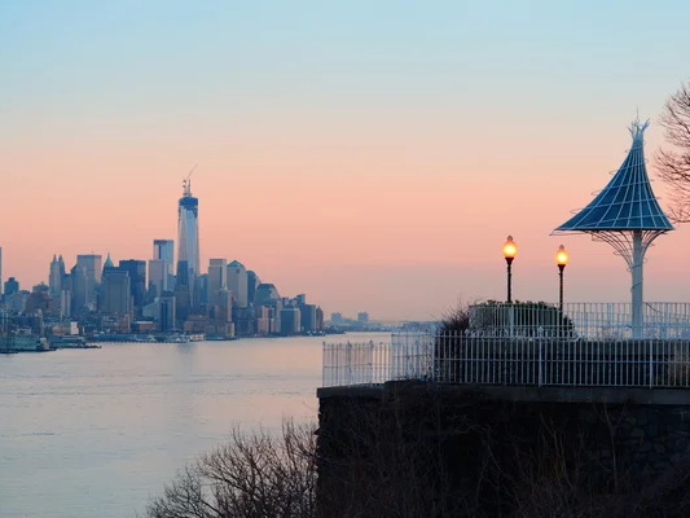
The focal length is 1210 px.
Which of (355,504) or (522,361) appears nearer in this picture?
(355,504)

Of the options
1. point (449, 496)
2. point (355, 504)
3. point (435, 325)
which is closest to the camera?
point (355, 504)

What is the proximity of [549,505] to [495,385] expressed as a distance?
6.80 m

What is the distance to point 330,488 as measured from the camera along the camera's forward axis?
17687mm

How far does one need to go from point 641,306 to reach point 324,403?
290 inches

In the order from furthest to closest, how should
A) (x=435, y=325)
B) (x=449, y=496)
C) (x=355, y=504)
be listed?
(x=435, y=325)
(x=449, y=496)
(x=355, y=504)

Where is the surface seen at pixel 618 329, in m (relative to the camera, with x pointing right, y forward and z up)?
(4.72, 20.89, -1.22)

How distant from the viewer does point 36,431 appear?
74.2m

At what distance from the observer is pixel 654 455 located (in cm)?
1895

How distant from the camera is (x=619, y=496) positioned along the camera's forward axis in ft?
48.5

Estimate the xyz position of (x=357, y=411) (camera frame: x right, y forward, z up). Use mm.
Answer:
(212, 19798, -2492)

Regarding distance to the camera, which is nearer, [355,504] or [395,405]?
[355,504]

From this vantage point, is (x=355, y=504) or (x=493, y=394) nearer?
(x=355, y=504)

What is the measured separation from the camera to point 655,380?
19.9m

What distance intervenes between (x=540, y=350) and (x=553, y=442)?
162cm

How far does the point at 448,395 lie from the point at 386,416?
1161 mm

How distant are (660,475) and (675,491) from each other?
171 cm

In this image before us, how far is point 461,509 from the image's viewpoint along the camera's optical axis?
1884 cm

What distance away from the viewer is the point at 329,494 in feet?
55.8

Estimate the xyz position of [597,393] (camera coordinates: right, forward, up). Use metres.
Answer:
(4.02, 19.26, -2.13)

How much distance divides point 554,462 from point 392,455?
265 cm

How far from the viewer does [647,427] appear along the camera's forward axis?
19.2 metres

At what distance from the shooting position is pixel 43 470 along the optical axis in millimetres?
55731
